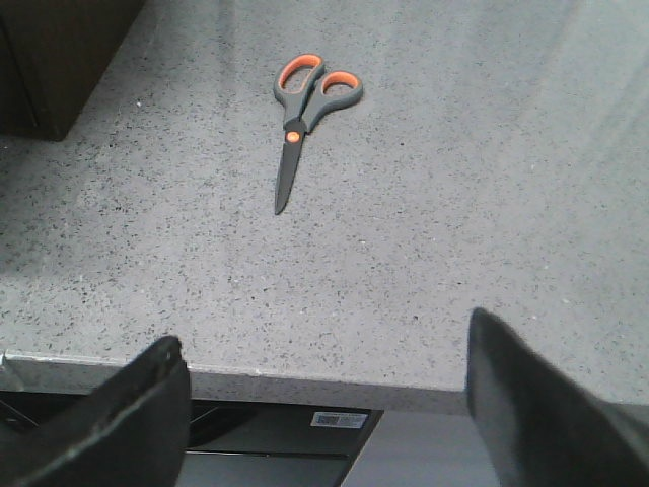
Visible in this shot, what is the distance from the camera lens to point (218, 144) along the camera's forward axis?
15.66 inches

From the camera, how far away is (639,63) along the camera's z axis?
0.575 metres

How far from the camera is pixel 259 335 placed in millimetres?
295

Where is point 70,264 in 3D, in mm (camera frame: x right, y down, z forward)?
(-155, 20, 310)

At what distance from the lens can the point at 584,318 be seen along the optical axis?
335mm

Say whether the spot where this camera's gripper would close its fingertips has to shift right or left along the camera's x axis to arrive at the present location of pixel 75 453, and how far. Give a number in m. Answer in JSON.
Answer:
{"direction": "left", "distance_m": 0.037}

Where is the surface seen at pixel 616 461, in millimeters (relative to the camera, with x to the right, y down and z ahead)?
(38, 29, 64)

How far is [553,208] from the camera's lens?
1.308 feet

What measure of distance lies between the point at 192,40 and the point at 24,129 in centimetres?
18.9

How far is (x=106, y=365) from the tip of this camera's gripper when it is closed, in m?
0.203

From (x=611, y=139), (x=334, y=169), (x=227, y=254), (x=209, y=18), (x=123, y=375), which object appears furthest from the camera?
(x=209, y=18)

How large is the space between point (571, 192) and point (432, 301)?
17.7 cm

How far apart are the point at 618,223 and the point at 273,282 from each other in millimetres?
278

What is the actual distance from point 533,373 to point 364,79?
0.430 metres

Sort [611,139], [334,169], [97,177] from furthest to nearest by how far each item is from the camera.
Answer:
[611,139] > [334,169] > [97,177]

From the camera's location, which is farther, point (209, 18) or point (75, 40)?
point (209, 18)

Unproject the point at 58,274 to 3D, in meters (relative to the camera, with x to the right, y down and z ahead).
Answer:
(-0.159, 0.026, 0.304)

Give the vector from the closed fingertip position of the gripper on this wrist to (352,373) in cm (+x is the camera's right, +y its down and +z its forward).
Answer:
(1.5, 5.0, 17.1)

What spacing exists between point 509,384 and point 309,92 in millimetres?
388

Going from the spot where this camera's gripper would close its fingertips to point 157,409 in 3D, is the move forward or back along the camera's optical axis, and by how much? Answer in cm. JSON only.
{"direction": "back", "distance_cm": 2.2}

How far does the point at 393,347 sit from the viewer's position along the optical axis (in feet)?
0.992

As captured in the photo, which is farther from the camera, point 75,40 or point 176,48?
point 176,48

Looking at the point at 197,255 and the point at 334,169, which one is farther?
the point at 334,169

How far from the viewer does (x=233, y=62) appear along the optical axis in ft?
1.552

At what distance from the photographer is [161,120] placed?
0.406 meters

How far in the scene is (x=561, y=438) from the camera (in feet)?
0.246

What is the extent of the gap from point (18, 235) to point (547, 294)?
0.348m
